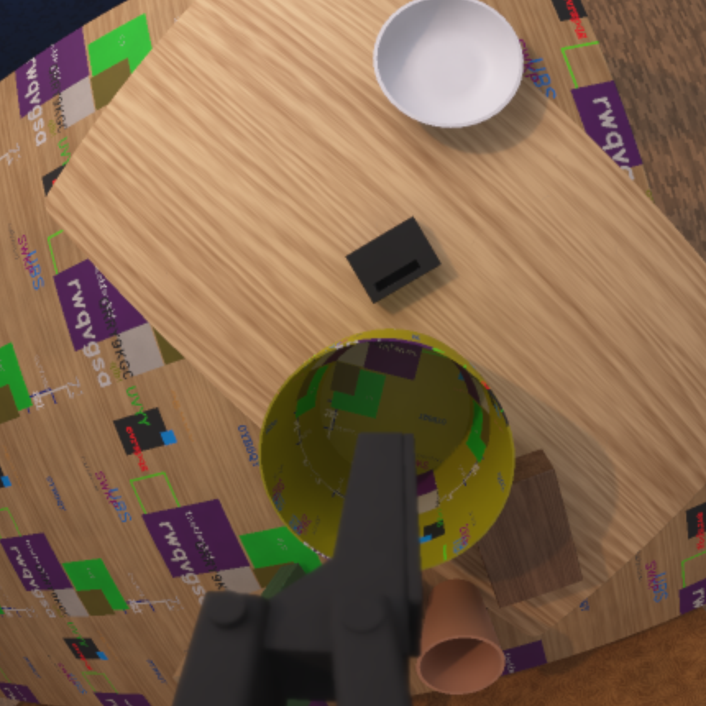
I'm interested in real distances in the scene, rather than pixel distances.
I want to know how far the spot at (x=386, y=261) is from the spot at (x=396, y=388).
10.4 cm

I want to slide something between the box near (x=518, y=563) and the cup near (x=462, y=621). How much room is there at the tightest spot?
1.2 cm

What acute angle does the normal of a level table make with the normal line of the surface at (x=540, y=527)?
0°

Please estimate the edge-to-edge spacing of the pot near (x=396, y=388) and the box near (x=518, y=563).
1.0 cm

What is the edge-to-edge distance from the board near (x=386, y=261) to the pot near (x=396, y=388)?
2.2 cm

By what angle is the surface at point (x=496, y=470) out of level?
87°

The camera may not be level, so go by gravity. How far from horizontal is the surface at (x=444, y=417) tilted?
0°

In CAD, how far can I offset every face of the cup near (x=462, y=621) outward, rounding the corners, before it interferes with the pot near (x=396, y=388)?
9.1 cm

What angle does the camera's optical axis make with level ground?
77°

